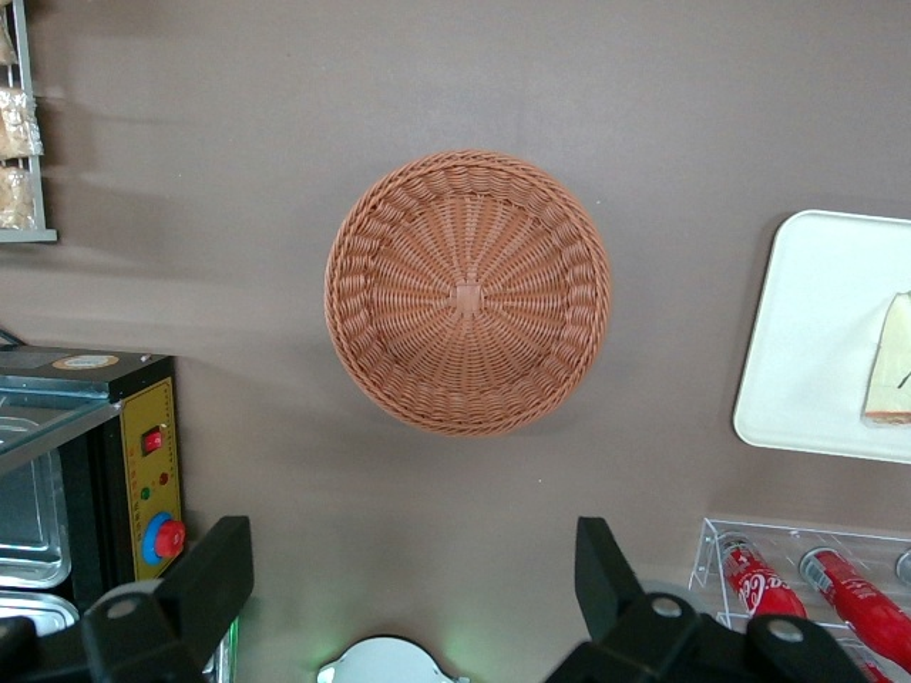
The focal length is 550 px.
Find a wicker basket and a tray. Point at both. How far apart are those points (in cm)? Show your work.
Wicker basket: at (470, 271), depth: about 60.4 cm
Tray: at (840, 266), depth: about 58.6 cm
Offset in the image plane: about 39.5 cm
Depth offset = 60.4 - 58.6 = 1.8 cm
Straight-line distance = sqrt(offset in the image plane^2 + depth offset^2) = sqrt(39.5^2 + 1.8^2) = 39.5 cm
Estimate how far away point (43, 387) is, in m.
0.544
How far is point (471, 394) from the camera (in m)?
0.627
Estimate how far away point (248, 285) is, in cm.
63.0
